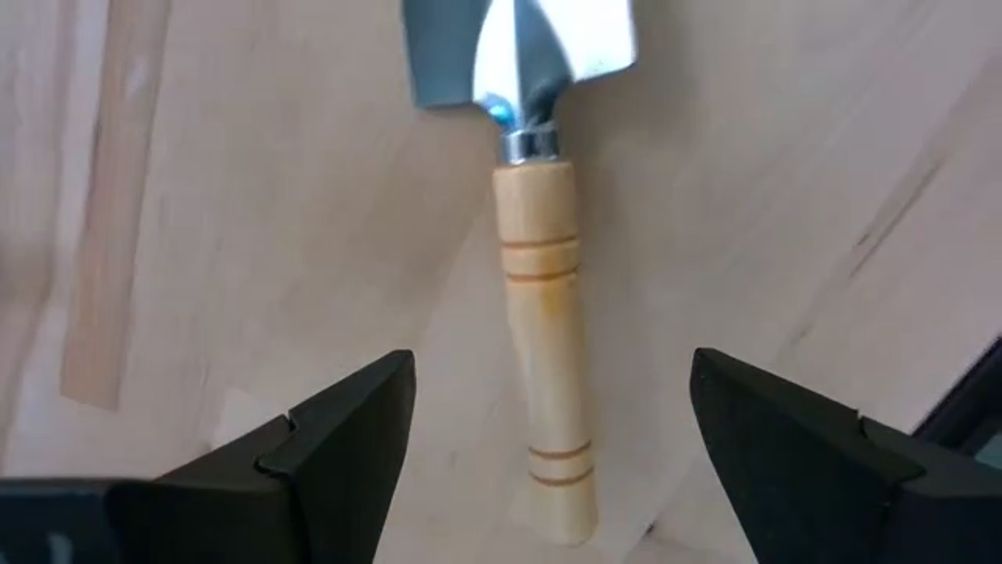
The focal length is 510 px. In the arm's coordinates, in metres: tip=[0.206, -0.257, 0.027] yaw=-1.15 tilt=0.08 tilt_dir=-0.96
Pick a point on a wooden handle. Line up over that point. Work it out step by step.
Wooden handle: pixel (537, 314)
Going straight down, the gripper lands at: (546, 359)
Error right in the image ≈ -0.002 m
Error up in the image ≈ 0.011 m
Image right, in the arm's axes = (cos(yaw), sin(yaw)) = (cos(-1.15), sin(-1.15)) = (0.408, -0.913)
Image up, in the arm's axes = (-sin(yaw), cos(yaw)) = (0.913, 0.408)
Move = error right × image right + error up × image up = -0.002 × (0.408, -0.913) + 0.011 × (0.913, 0.408) = (0.009, 0.006) m
New position = tip + move = (0.206, -0.257) + (0.009, 0.006) = (0.215, -0.251) m
Length of the move = √(0.009² + 0.006²) = 0.011 m
Lined up before moving (within 0.02 m)? 0.011 < 0.02, so yes
